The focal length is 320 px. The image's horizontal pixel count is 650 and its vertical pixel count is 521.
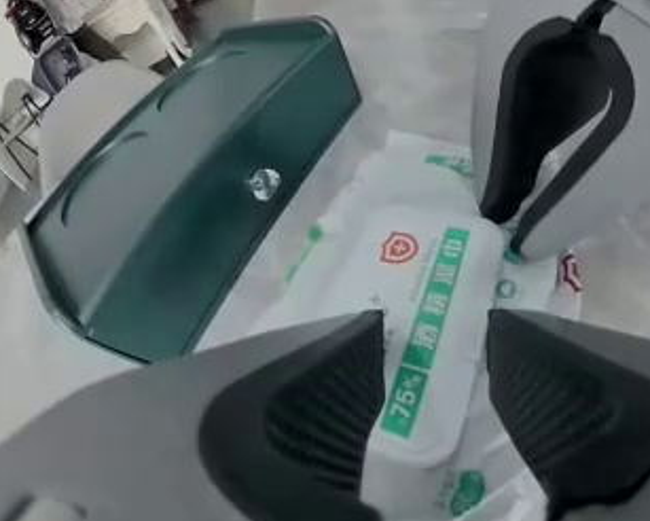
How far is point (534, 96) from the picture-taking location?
0.097 metres

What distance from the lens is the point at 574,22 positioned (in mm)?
68

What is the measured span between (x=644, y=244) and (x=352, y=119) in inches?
9.20

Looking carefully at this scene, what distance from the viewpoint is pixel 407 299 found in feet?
0.433

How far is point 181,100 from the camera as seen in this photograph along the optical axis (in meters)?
0.233

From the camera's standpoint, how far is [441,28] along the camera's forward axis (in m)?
0.279

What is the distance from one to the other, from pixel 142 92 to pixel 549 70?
664 mm

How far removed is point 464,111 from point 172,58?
11.614 ft

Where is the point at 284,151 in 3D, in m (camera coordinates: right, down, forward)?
(-0.029, -0.071, 0.213)

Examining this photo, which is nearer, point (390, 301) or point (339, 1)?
point (390, 301)

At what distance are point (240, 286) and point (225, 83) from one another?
0.144m

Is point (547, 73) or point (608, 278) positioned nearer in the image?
point (547, 73)

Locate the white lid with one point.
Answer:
(432, 255)

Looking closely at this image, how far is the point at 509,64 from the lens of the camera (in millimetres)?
92

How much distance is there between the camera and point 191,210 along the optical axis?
182mm

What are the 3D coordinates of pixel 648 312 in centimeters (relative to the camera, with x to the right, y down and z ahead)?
(15.0, 4.0, 11.0)

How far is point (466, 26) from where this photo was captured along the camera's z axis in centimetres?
26.5

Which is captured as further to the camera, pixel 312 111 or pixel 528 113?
pixel 312 111
